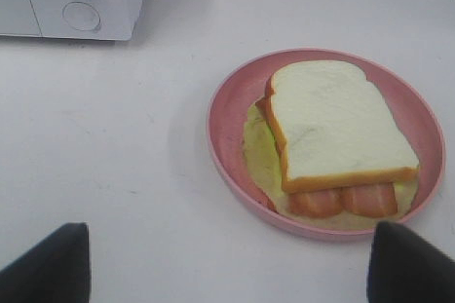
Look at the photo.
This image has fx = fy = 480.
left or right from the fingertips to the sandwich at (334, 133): right
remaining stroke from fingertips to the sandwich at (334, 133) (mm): 265
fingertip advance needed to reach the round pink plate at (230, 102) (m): 0.337
